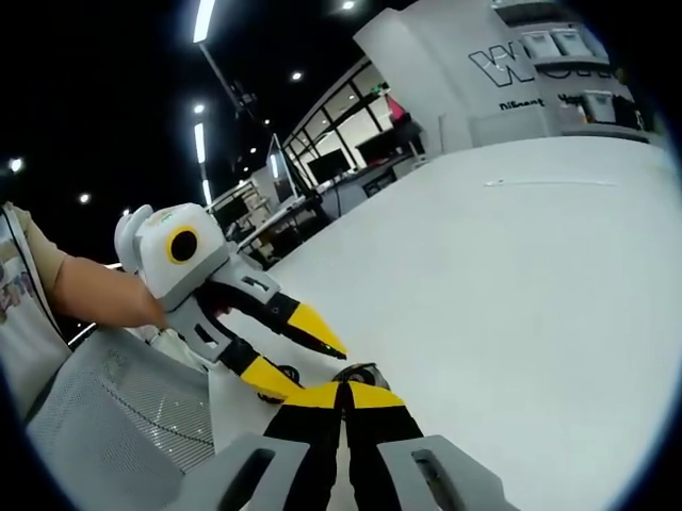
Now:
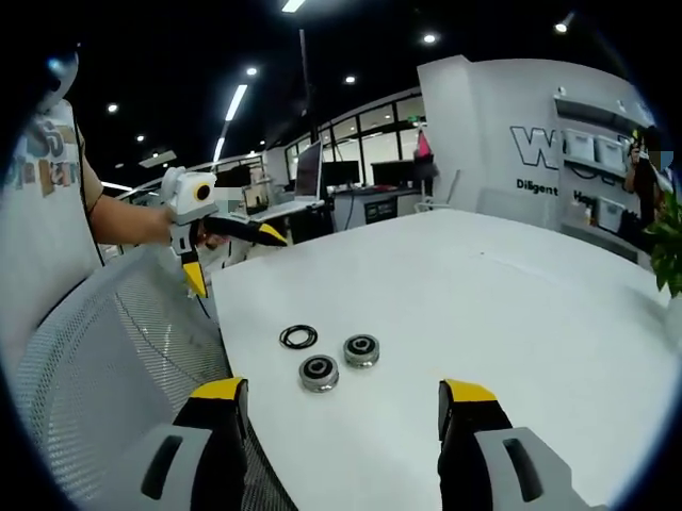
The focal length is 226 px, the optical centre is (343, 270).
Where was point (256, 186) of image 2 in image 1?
[256, 211]
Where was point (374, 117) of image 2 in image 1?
[339, 103]
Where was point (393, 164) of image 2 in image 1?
[376, 138]
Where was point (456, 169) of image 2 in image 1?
[437, 117]
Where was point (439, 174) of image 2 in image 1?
[423, 128]
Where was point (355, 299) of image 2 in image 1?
[352, 302]
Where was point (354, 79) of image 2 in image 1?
[299, 74]
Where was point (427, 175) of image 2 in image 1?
[412, 134]
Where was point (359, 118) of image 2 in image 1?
[325, 109]
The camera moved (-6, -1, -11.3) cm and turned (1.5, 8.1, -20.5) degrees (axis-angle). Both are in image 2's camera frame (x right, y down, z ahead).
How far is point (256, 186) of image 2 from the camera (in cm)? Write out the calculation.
Same point in image 1: (256, 211)
Lens distortion: too large to triangulate
Depth ≈ 343.6 cm
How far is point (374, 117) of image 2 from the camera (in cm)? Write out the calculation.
Same point in image 1: (339, 103)
Lens distortion: too large to triangulate
Depth ≈ 311.2 cm
